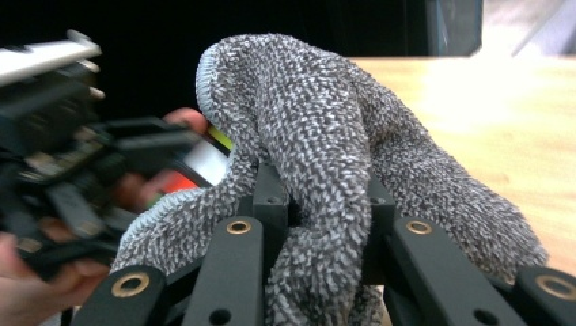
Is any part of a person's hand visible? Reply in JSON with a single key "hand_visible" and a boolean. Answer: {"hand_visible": true}
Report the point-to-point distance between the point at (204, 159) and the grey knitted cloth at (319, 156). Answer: about 12.1 cm
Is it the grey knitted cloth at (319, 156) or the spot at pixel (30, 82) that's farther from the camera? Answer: the spot at pixel (30, 82)
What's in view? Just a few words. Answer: cloth, black grippers, hand, wooden table
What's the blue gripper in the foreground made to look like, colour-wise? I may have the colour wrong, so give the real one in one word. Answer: Black
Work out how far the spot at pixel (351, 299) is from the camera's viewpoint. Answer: about 6.7 cm
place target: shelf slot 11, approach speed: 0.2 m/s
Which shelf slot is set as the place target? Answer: The place target is shelf slot 11.
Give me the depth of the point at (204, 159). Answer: about 18.2 cm
